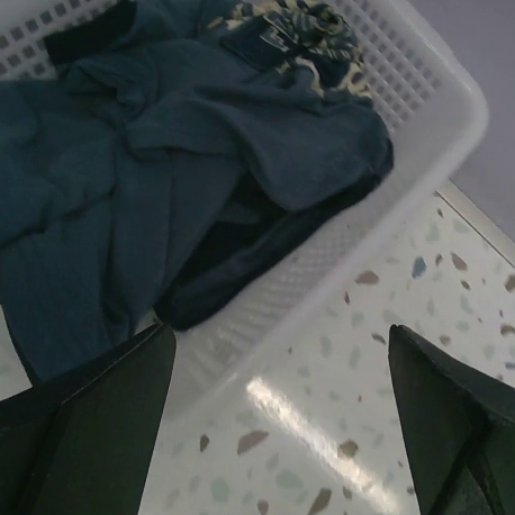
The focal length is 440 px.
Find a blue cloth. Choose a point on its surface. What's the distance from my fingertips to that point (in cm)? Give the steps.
Where the fingertips would meet: at (279, 335), depth ≈ 14.8 cm
Blue cloth: at (198, 119), depth ≈ 29.5 cm
Ahead = object depth - fingertip depth = 29.5 - 14.8 = 14.7 cm
Right of the fingertips ≈ -6.3 cm
Down from the fingertips ≈ -12.1 cm
Total distance = sqrt(ahead^2 + right^2 + down^2) = sqrt(14.7^2 + (-6.3)^2 + (-12.1)^2) = 20.1 cm
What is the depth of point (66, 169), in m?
0.26
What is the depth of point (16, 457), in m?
0.07
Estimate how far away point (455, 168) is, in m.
0.32
